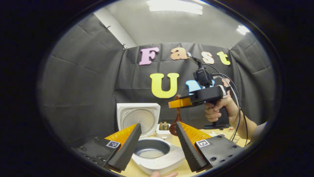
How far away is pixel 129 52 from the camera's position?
1.12 m

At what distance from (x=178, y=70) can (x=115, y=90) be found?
0.88 m

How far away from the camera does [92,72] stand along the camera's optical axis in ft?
1.96

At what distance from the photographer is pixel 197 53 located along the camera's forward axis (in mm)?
939

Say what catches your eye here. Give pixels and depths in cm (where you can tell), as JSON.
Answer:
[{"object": "wooden spoon", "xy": [177, 117]}, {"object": "white chopstick holder", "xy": [164, 133], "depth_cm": 51.4}, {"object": "clear glass", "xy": [234, 139]}, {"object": "grey pot", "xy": [152, 150]}, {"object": "white rice cooker", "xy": [157, 161]}]

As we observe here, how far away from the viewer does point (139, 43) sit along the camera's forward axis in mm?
2406

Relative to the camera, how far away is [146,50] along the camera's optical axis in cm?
108.4

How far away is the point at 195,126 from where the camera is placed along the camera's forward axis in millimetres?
768

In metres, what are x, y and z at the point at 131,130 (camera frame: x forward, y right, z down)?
(0.116, -0.045, 0.083)

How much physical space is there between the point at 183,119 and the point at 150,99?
0.47 metres

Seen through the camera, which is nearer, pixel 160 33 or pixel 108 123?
pixel 108 123

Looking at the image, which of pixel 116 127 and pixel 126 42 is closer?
pixel 116 127

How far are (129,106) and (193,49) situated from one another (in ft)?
3.98

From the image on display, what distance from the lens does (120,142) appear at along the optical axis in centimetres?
7.5

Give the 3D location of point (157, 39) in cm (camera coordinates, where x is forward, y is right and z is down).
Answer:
(221.3, 3.3, -194.3)

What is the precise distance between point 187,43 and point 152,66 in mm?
738

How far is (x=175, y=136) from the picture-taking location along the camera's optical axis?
27.27 inches

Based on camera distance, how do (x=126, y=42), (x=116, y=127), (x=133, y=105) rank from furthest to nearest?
(x=126, y=42) > (x=116, y=127) > (x=133, y=105)
